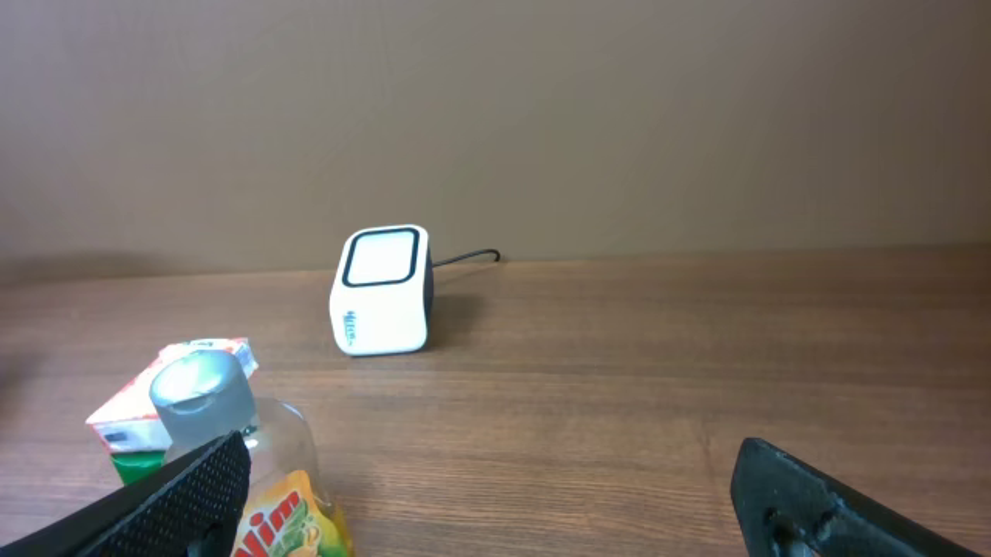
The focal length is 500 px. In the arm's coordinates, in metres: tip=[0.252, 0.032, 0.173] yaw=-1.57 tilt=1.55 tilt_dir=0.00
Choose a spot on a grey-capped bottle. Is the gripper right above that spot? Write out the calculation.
Grey-capped bottle: at (205, 401)
Where the gripper would land: below the image
Offset right in the image ≈ -0.103 m
Offset up in the image ≈ 0.066 m
Image right, in the arm's axes = (cos(yaw), sin(yaw)) = (cos(-1.57), sin(-1.57)) = (0.001, -1.000)
Image up, in the arm's axes = (-sin(yaw), cos(yaw)) = (1.000, 0.001)
Move = offset right * image right + offset up * image up = -0.103 * (0.001, -1.000) + 0.066 * (1.000, 0.001) = (0.066, 0.103) m
Goal = tip + move = (0.252, 0.032) + (0.066, 0.103) = (0.318, 0.135) m
Distance to move = sqrt(0.066^2 + 0.103^2) = 0.122 m
Lined up (within 0.02 m)? 0.122 >= 0.02, so no
